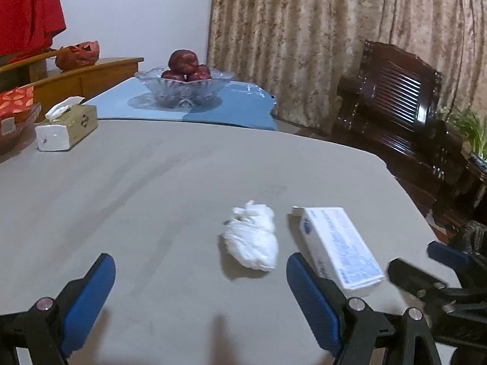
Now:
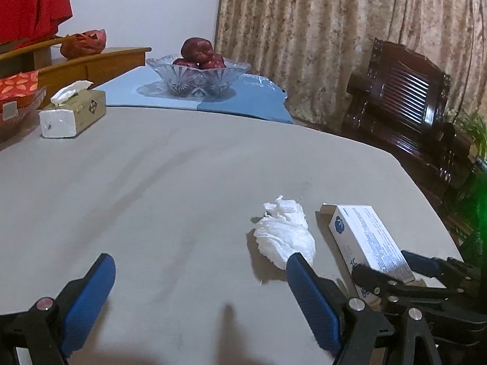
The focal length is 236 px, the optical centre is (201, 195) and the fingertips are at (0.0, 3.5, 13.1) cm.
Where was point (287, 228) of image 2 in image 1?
[250, 230]
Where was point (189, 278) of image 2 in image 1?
[165, 275]
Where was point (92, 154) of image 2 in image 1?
[83, 166]
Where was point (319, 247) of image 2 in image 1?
[286, 247]
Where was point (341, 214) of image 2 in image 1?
[308, 216]
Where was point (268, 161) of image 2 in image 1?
[245, 168]
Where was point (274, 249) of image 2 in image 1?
[237, 249]
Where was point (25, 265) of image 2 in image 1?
[23, 267]
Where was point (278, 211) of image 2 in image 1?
[244, 214]
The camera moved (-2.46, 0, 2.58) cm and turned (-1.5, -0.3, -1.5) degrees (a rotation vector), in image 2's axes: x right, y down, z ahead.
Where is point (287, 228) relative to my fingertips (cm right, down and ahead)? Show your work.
In image 1: (250, 230)
Lens distortion: too large to triangulate
Depth ~ 17.6 cm
Right of the camera ~ 6.7 cm
Down from the camera ~ 2.7 cm
Offset = (right, down, depth) - fingertips = (6.7, 2.7, 17.6) - (0.0, 3.5, 13.1) = (6.7, -0.8, 4.5) cm
Between the fingers? no
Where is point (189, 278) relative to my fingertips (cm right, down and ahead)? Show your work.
In image 1: (165, 275)
Lens distortion: too large to triangulate
Depth ~ 17.6 cm
Right of the camera ~ -0.9 cm
Down from the camera ~ 6.5 cm
Offset = (right, down, depth) - fingertips = (-0.9, 6.5, 17.6) - (0.0, 3.5, 13.1) = (-0.9, 3.0, 4.5) cm
Between the fingers? no
